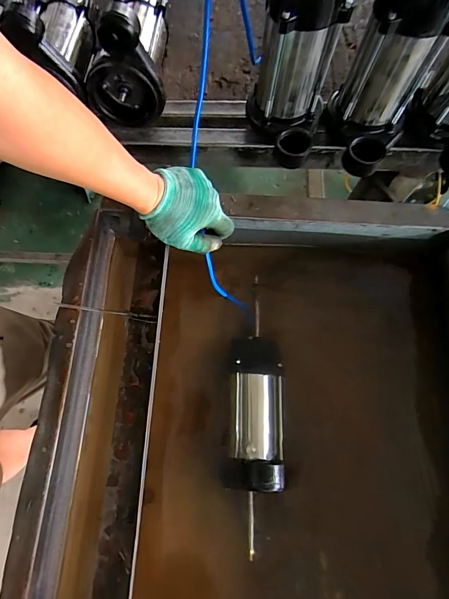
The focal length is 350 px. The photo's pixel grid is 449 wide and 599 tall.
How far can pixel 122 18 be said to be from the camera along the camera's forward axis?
0.44 metres

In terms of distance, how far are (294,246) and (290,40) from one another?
0.30 metres

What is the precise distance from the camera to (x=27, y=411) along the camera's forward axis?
115.3 cm

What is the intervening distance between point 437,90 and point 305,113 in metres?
0.20

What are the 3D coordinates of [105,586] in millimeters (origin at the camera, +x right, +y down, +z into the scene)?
(-136, 321, 391)

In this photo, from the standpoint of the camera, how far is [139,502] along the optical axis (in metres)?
0.42

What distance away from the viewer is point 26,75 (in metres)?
0.24

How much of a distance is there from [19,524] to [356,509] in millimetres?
463

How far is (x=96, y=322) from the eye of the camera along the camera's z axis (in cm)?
54.2

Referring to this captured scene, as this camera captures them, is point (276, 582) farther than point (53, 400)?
Yes

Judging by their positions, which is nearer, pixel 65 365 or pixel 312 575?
pixel 65 365

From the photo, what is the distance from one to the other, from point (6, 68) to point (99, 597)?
1.691ft

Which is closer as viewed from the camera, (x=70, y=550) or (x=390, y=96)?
(x=390, y=96)

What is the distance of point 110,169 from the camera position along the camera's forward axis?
0.35m

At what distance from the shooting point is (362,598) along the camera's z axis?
0.55 m

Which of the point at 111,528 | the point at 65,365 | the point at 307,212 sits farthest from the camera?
the point at 307,212

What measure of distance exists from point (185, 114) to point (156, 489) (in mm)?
647

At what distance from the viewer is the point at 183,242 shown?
457 millimetres

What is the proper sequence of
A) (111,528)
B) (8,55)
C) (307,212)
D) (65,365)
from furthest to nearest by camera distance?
(307,212)
(65,365)
(111,528)
(8,55)

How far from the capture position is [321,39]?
0.44m

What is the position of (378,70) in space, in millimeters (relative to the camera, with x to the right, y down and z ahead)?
(205, -312, 485)

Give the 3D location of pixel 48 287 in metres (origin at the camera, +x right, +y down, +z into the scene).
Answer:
(-0.689, -0.049, 1.297)

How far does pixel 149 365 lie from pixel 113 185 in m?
0.23
